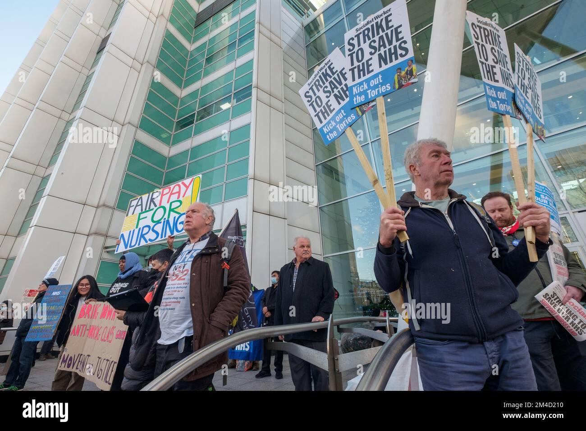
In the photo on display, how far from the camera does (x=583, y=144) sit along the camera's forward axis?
6.47 m

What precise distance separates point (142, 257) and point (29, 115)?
994 centimetres

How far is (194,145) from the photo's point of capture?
43.7 ft

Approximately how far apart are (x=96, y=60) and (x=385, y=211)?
1954 centimetres

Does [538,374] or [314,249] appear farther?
[314,249]

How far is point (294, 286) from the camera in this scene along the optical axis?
3625mm

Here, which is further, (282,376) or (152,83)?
(152,83)

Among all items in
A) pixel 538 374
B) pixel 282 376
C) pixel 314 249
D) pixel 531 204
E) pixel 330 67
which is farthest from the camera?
pixel 314 249

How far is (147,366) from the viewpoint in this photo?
7.78 ft

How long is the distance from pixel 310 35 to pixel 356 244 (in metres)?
11.6

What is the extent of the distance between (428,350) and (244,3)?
18888 millimetres

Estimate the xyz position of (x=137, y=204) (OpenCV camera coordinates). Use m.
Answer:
(-3.50, -0.26, 6.29)

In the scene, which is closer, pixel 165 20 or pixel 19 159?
pixel 19 159

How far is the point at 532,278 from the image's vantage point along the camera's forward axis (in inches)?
93.9

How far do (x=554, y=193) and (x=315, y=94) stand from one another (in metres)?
6.71

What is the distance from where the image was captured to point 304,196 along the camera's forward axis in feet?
39.0

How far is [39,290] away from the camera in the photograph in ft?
17.8

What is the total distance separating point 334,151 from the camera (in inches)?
475

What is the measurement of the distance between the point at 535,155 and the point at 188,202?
27.4ft

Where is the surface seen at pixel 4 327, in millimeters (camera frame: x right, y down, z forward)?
(-6476, 2516, 6258)

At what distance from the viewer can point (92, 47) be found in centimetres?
1542

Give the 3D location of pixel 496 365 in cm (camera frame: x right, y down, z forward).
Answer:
(97, 71, 132)

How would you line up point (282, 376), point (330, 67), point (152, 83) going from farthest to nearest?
point (152, 83) > point (282, 376) > point (330, 67)
